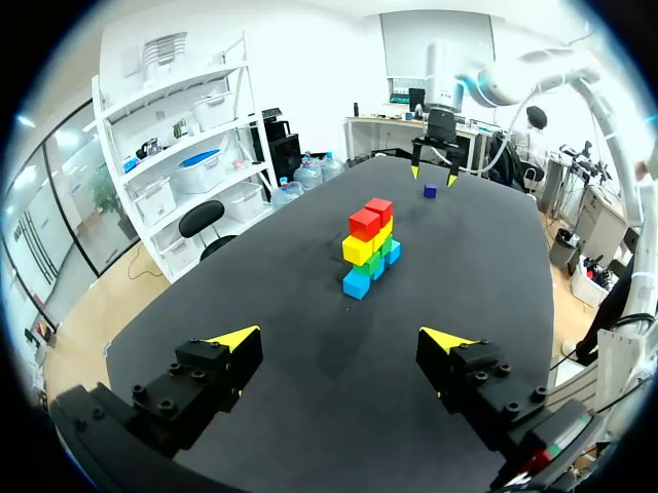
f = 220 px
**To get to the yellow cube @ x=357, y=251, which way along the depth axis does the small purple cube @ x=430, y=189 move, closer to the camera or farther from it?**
Closer.

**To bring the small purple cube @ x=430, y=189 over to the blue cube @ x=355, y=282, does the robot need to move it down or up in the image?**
Down.

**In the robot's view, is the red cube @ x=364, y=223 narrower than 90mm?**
Yes.

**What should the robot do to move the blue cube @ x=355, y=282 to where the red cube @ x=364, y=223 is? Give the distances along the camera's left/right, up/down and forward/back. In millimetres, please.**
Right 9mm, up 82mm, back 39mm.

